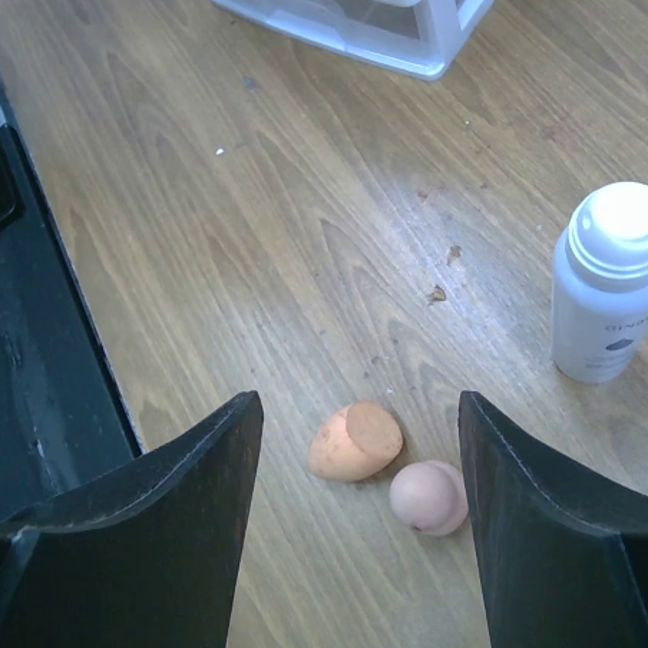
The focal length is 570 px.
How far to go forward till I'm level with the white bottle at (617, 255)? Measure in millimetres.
approx. 48 millimetres

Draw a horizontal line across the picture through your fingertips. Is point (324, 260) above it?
yes

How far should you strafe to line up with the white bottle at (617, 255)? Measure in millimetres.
80 millimetres to the right

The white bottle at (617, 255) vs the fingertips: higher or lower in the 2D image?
higher

